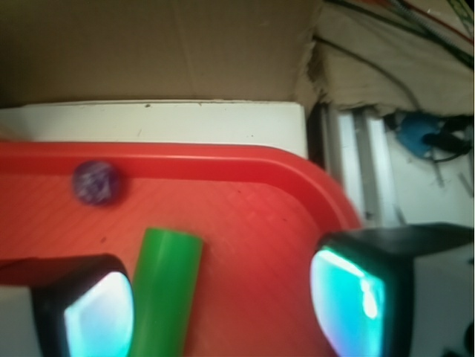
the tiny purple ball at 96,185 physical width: 2.4 cm
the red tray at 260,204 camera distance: 14.5 cm
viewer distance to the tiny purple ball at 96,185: 12.9 cm
